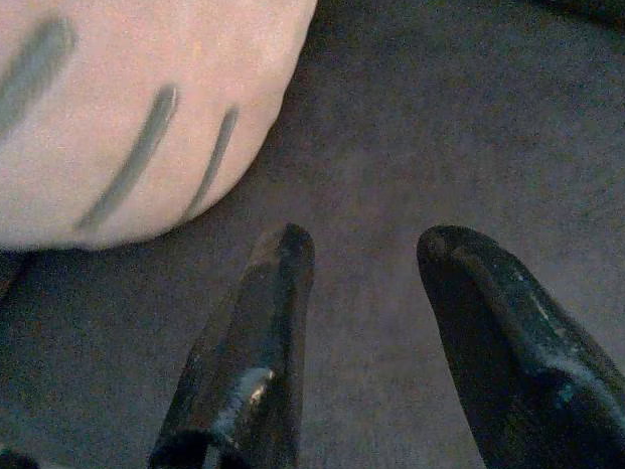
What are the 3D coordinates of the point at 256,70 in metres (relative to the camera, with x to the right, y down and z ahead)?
(-0.031, -0.088, 0.216)

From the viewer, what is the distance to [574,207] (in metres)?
0.280

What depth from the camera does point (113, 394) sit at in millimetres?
246

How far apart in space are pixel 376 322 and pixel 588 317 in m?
0.138

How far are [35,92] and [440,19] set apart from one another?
31.9 cm

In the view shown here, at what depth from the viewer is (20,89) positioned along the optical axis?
0.121 meters

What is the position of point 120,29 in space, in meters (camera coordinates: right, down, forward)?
(-0.064, -0.068, 0.133)

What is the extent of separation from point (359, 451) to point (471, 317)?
20.1cm

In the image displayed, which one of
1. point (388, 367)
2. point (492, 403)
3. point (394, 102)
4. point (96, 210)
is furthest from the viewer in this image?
point (394, 102)

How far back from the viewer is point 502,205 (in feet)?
0.896

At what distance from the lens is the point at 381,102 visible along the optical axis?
29.4 cm

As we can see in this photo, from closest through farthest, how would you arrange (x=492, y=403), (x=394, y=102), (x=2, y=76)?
(x=492, y=403)
(x=2, y=76)
(x=394, y=102)

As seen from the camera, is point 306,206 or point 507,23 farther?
point 507,23

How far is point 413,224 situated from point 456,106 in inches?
4.12

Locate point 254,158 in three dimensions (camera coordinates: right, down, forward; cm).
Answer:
(-4.0, -5.2, 27.4)

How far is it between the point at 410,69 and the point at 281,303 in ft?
0.954

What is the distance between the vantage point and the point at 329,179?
0.271 m

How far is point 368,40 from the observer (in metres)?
0.317

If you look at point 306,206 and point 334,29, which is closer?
point 306,206

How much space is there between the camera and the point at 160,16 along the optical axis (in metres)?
0.143

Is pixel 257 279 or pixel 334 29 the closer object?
pixel 257 279

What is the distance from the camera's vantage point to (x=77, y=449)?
0.241m

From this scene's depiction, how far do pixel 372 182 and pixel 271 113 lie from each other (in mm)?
81
